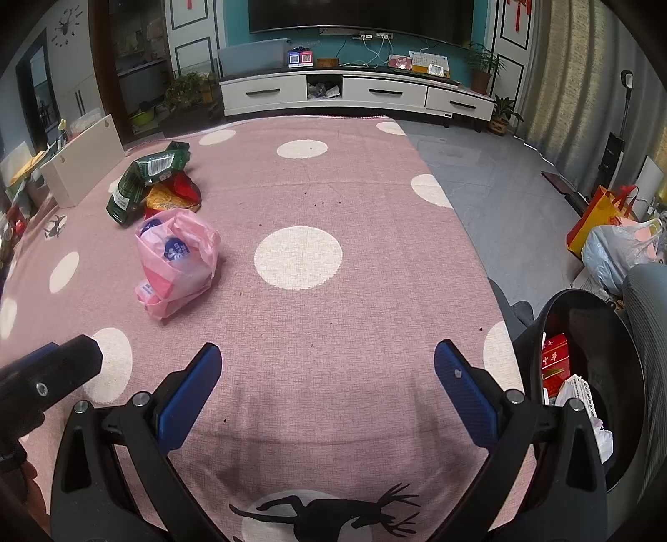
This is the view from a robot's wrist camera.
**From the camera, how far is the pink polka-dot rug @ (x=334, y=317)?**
About 16.8 cm.

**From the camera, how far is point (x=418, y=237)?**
About 21.6 cm.

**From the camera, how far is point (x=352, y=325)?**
About 16.4 cm.

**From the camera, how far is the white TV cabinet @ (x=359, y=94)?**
About 140.8 cm.

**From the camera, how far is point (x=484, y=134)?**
About 157.8 cm.

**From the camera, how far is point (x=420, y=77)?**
About 129.8 cm.

